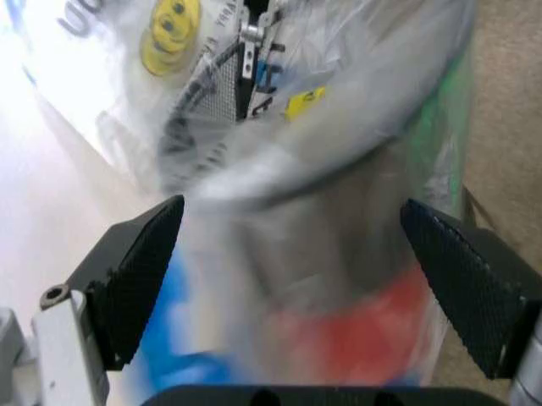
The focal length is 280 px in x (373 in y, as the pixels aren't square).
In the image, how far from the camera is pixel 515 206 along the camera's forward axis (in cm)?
34.5

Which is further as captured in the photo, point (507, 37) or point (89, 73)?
point (507, 37)

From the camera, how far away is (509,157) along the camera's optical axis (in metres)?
0.373

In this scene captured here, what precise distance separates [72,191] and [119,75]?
13.2 centimetres

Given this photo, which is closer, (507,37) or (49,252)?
(49,252)

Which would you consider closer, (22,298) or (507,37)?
(22,298)

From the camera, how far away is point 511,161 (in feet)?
1.211

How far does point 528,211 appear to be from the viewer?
33.7 cm

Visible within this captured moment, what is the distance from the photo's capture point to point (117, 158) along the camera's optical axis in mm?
353

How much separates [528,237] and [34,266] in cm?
59.7

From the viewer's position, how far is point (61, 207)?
1.169ft

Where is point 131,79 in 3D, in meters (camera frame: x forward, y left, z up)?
(0.362, 0.184, 0.126)

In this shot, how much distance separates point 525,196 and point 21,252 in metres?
0.623

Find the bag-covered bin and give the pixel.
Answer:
(339, 211)

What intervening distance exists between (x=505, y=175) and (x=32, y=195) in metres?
0.608

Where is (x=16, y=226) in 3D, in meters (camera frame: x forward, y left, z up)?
(0.329, 0.307, -0.018)

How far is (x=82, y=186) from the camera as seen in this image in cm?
37.1

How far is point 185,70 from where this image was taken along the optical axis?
0.405 metres
